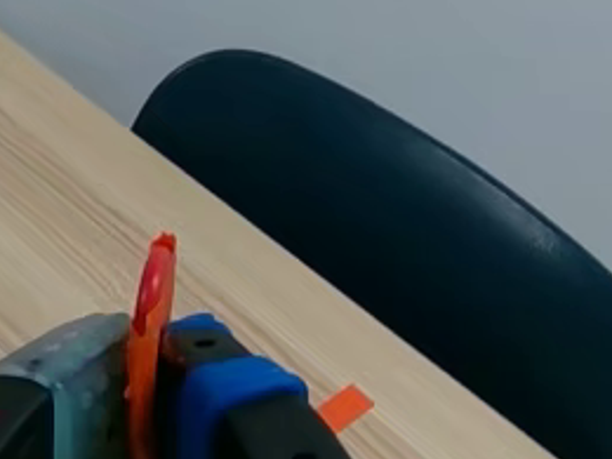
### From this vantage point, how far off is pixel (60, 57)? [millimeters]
~959 millimeters

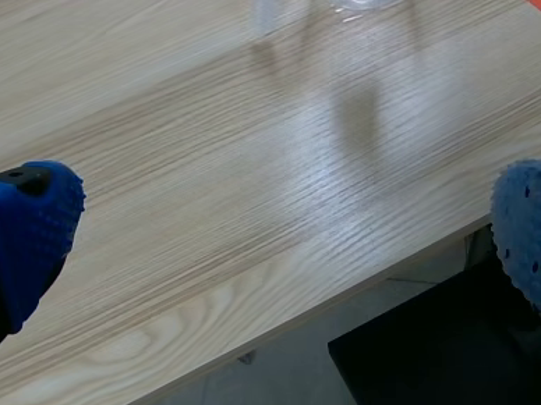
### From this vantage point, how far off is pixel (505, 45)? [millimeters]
~368 millimeters

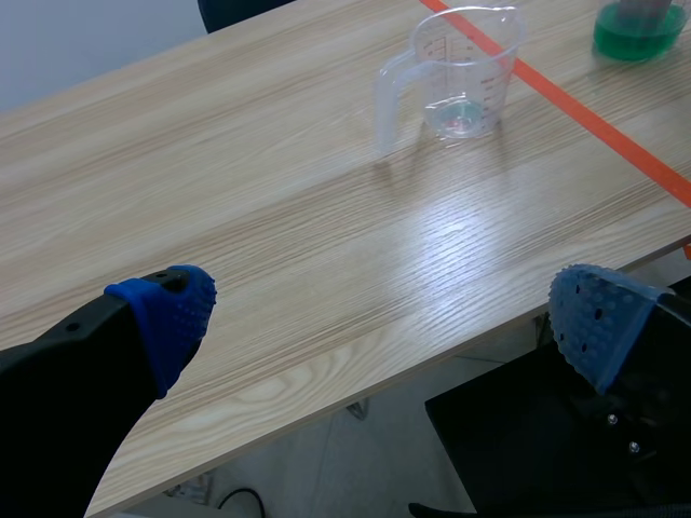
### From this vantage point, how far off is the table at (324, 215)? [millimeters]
~379 millimeters

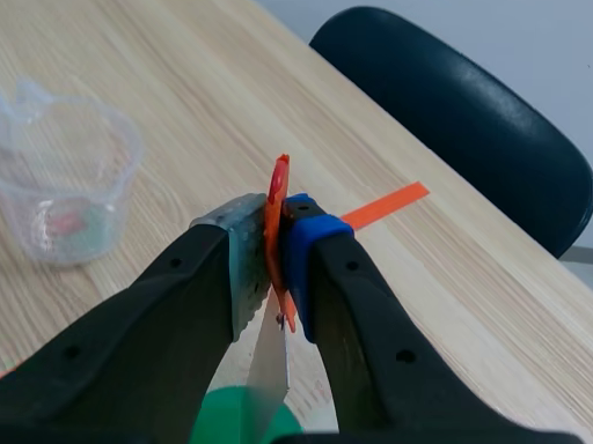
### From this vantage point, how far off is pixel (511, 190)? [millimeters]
~512 millimeters

